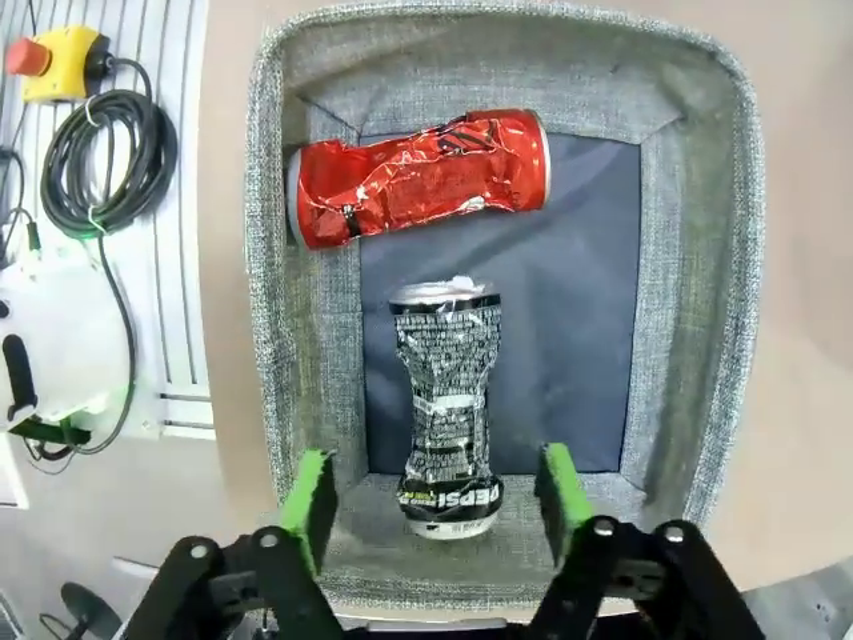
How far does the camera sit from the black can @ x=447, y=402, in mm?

Approx. 230 millimetres.

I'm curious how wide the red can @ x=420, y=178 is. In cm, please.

Approx. 4.3 centimetres.

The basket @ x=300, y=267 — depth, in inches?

Approx. 9.7 inches.

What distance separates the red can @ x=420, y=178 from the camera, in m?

Approx. 0.215 metres.

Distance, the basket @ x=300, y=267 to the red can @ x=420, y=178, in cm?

Approx. 8.0 centimetres.

